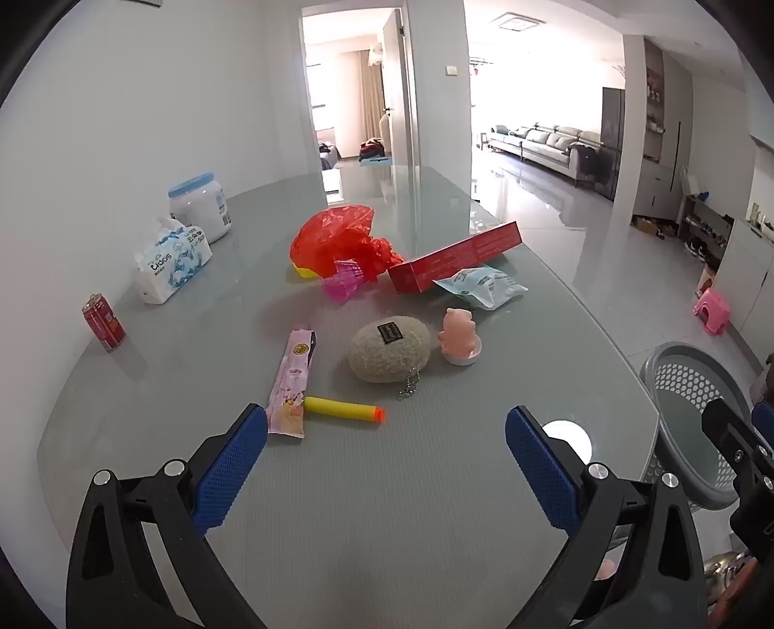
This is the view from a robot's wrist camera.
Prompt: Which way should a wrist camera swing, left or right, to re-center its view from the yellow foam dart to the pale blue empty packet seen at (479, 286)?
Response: right

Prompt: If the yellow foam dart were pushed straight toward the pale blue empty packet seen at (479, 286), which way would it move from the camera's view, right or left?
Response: right

